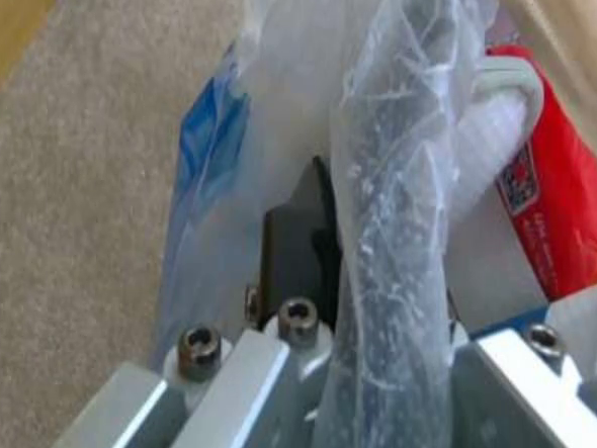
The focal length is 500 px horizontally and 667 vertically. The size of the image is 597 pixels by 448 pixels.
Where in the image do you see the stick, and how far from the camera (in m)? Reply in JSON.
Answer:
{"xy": [575, 66], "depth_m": 0.091}

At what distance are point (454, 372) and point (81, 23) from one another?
1.741 feet

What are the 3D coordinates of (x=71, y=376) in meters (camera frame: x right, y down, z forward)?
(-0.183, 0.092, 0.399)

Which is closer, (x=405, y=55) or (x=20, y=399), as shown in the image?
(x=405, y=55)

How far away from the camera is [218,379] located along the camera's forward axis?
0.086 metres

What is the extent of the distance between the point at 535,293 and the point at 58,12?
20.41 inches

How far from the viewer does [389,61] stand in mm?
96

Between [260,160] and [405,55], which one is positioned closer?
[405,55]

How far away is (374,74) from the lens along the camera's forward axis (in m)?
0.097

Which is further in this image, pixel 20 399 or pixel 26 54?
pixel 26 54

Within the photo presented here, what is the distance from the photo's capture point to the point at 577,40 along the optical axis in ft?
0.290

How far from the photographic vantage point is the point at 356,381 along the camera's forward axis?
0.092 m

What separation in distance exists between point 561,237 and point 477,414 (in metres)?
0.093

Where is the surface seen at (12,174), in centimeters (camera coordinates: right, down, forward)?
(-26.1, -3.4, 44.5)

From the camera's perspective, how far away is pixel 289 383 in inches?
3.63

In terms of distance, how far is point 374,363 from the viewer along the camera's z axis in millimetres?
91

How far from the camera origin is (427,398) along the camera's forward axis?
90 millimetres

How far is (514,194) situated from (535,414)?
107 mm
